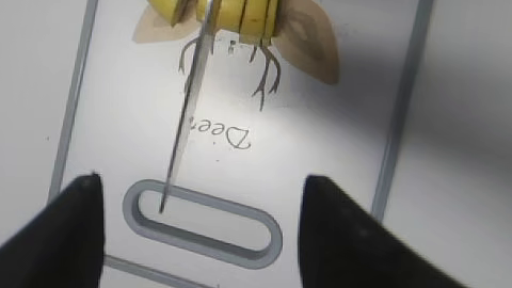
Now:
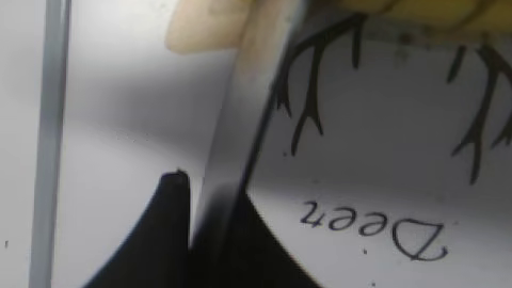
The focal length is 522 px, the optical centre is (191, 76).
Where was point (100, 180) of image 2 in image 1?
[97, 101]
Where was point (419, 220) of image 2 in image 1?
[238, 128]
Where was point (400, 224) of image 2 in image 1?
[230, 129]
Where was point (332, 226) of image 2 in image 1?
[200, 129]
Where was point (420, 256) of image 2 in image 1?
[239, 146]
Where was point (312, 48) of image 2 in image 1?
[194, 44]
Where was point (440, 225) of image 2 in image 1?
[247, 131]
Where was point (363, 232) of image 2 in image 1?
[213, 132]
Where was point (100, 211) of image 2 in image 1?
[95, 117]
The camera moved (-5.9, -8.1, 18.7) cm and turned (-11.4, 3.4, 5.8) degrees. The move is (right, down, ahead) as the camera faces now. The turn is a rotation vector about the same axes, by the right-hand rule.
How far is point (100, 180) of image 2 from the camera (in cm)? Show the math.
Same point in image 1: (97, 101)
Lens distortion: small
Without the rotation = (97, 101) rotated by (11.4, -3.4, -5.8) degrees = (61, 8)
Parallax in y = 8 - 180 = -172 px
Pixels from centre = 8 - 76 = -68 px
Depth = (focal length · move down - pixels from centre · move ahead) / parallax = (522 · (-8.1) - (-68) · 18.7) / (-172) = (-4228.2 - (-1271.6)) / (-172) = -2956.6 / (-172) = 17.2 cm
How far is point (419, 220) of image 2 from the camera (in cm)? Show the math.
Same point in image 1: (238, 128)
Lens distortion: small
Without the rotation = (238, 128) rotated by (11.4, -3.4, -5.8) degrees = (207, 20)
Parallax in x = 207 - 419 = -212 px
Pixels from centre = 207 - 191 = 16 px
Depth = (focal length · move right - pixels from centre · move ahead) / parallax = (522 · (-5.9) - 16 · 18.7) / (-212) = (-3079.8 - 299.2) / (-212) = -3379 / (-212) = 15.9 cm
